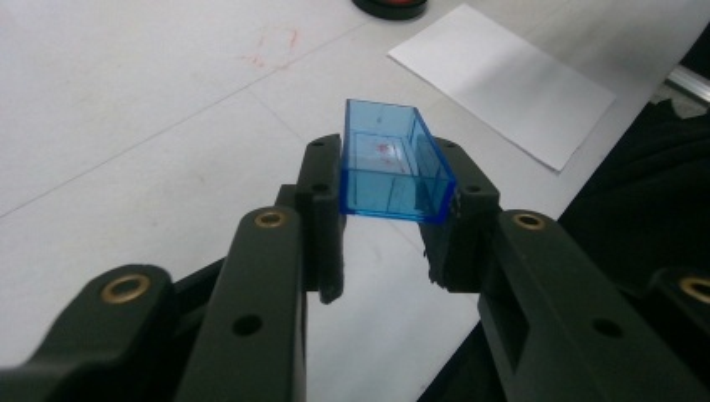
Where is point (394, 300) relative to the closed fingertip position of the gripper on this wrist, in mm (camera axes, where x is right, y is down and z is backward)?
(15, 55, -76)

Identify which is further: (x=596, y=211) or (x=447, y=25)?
(x=447, y=25)

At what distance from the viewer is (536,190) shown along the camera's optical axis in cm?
22.9

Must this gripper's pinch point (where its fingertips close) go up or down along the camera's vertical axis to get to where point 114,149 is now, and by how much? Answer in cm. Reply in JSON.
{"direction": "up", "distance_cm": 2.4}

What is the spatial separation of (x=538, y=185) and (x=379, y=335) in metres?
0.142

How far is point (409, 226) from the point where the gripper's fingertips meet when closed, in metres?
0.102

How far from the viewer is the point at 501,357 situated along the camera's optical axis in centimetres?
7.5

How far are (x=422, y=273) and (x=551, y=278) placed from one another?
132 mm

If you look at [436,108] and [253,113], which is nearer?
[253,113]

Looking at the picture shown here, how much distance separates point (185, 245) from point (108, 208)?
0.151 feet

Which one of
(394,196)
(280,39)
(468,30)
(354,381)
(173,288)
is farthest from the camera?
(468,30)

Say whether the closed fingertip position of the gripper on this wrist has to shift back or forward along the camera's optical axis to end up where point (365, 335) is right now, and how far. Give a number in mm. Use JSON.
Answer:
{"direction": "forward", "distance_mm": 65}

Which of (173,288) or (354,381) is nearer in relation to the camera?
(173,288)

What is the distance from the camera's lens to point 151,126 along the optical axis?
21.5 centimetres

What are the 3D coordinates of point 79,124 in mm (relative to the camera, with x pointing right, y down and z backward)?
(-160, -44, -209)

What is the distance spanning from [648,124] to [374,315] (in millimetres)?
274

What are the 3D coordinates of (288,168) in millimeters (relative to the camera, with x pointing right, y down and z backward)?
(-39, -19, -213)

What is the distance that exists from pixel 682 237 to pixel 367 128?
0.707ft

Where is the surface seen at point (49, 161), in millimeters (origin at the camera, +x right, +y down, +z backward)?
(-165, -21, -195)

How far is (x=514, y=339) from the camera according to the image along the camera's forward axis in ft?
0.238

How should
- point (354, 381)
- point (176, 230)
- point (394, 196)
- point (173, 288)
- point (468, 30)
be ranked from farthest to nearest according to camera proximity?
point (468, 30) > point (176, 230) > point (354, 381) > point (394, 196) > point (173, 288)

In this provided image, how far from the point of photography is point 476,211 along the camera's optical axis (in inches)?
3.35

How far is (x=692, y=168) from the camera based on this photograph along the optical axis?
0.227 metres

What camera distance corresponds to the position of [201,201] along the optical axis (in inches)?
7.69

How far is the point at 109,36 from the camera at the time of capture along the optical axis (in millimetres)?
245

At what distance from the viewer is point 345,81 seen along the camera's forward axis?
0.254 metres

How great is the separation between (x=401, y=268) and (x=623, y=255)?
144mm
